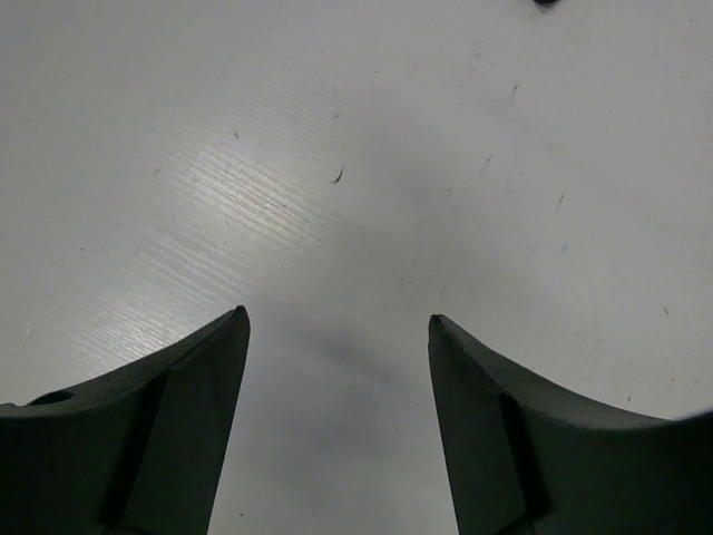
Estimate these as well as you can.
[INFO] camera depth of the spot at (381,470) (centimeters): 29.4
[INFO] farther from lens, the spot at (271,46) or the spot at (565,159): spot at (565,159)
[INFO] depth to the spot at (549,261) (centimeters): 31.8
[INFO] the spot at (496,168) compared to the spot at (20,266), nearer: spot at (20,266)
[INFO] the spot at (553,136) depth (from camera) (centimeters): 31.8
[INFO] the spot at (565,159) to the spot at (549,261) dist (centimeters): 7.6
